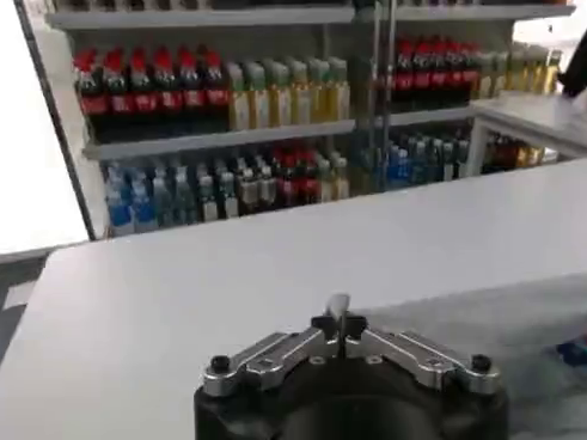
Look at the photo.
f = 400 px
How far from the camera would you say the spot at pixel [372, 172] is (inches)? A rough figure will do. Around 56 inches.
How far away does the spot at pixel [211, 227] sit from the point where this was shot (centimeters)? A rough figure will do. Around 60 centimeters.
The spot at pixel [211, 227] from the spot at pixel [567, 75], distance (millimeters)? Around 1539 millimeters.
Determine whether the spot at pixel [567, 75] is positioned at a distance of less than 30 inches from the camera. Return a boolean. False
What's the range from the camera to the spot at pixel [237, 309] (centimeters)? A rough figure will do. Around 44 centimeters.
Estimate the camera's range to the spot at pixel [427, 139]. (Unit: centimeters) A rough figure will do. Around 162 centimeters.
